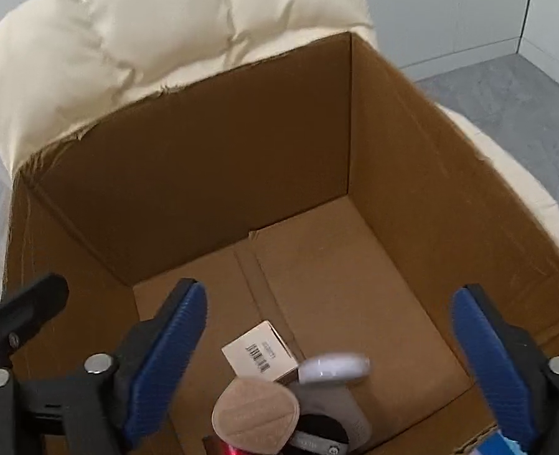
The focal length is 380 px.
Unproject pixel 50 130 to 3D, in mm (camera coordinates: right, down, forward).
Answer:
(-267, -101, 375)

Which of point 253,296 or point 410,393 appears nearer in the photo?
point 410,393

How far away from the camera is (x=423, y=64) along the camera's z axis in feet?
3.763

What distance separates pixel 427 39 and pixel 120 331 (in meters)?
1.188

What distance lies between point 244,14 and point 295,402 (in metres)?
0.424

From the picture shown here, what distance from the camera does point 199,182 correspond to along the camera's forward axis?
34.0 cm

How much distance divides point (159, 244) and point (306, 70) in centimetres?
22.5

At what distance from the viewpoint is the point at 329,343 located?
358 mm

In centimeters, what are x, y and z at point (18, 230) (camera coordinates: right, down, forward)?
(-18.6, 0.8, 22.7)

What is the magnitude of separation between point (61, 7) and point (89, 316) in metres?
0.341

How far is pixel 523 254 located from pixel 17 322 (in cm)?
24.6

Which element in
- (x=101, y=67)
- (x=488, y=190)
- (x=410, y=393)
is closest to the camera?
(x=488, y=190)

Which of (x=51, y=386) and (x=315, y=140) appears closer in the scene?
(x=51, y=386)

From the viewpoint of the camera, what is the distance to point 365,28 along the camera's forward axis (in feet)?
1.391

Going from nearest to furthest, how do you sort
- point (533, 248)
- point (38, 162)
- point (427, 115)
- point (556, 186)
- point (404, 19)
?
point (533, 248) < point (427, 115) < point (38, 162) < point (556, 186) < point (404, 19)

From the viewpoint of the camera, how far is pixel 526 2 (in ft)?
3.367

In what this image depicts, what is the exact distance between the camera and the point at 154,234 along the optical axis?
370 millimetres

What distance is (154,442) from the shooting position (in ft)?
0.950

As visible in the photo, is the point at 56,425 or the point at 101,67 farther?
the point at 101,67

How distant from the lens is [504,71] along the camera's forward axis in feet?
3.827

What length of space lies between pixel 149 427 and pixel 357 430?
0.254 metres

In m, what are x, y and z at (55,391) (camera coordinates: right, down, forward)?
(-0.053, 0.039, 0.072)

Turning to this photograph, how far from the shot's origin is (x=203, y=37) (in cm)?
42.6
